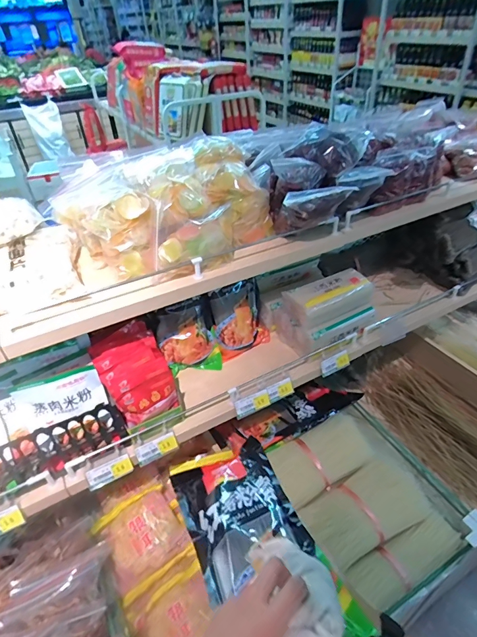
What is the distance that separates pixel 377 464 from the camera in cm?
86.6

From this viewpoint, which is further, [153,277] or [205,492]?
[153,277]

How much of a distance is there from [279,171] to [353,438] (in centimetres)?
62.4

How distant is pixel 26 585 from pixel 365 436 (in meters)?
0.744

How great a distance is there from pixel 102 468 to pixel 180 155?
2.075 ft

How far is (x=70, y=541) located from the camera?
723mm

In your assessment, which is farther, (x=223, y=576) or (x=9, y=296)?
(x=9, y=296)

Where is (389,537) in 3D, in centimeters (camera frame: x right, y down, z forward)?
(30.6, 44.2, 77.0)

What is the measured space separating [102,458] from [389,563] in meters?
0.592

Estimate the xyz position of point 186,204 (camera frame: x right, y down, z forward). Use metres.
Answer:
(-0.097, -0.210, 0.704)

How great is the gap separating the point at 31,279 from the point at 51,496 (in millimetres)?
377

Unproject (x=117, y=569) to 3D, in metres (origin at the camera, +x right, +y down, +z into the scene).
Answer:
(-0.237, 0.491, 0.745)

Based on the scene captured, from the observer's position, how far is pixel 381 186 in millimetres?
843

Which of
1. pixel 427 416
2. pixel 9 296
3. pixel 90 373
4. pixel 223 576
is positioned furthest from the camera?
pixel 427 416

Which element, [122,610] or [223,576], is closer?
[223,576]

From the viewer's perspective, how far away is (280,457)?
87.7 centimetres

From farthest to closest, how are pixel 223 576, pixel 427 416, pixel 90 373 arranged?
1. pixel 427 416
2. pixel 90 373
3. pixel 223 576

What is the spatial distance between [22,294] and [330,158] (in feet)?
2.123

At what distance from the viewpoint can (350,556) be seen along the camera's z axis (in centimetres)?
75.9

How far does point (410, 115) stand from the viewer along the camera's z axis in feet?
3.911

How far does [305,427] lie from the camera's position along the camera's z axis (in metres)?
0.936

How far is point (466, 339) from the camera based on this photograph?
4.132 ft

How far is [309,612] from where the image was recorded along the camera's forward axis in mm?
342
